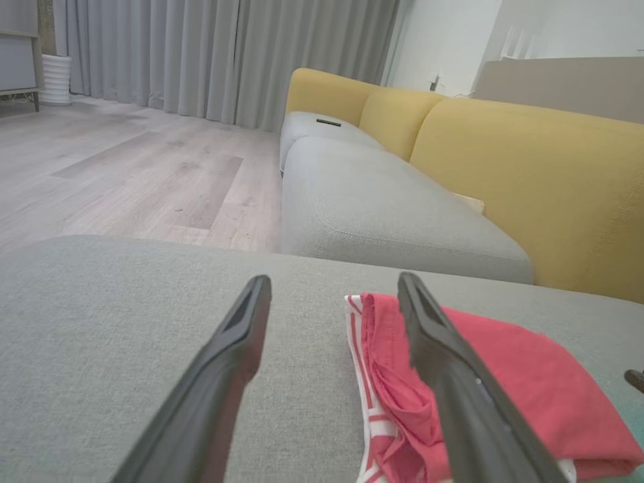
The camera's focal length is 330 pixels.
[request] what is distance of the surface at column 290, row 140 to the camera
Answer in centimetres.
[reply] 179.1
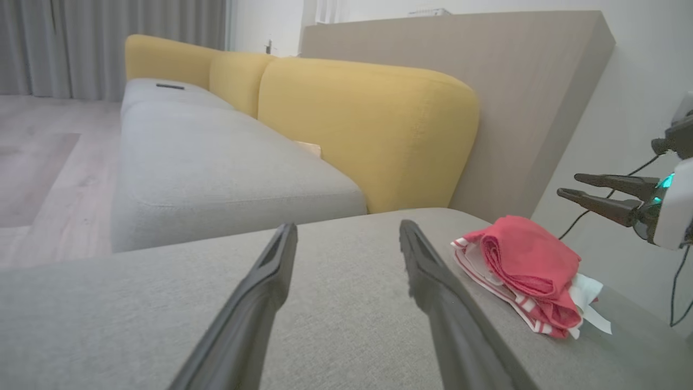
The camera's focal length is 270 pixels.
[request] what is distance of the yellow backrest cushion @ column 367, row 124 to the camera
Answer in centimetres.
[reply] 78.7
